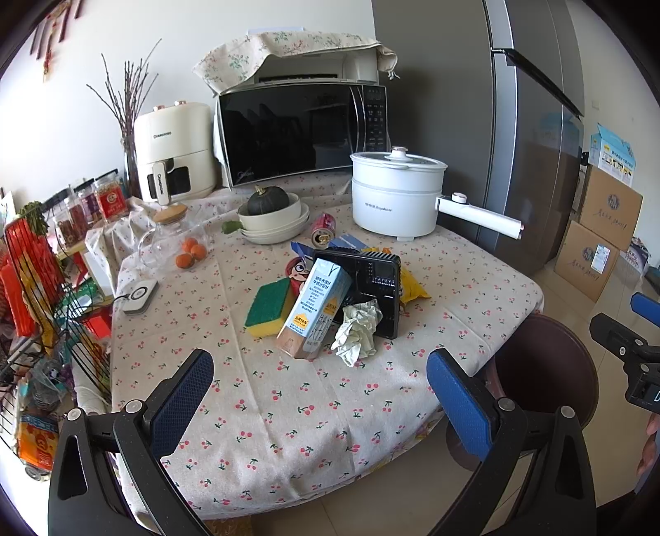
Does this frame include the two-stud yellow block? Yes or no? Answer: no
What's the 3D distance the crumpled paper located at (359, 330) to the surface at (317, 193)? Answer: 517 millimeters
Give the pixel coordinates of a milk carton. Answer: (315, 307)
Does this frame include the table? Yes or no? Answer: yes
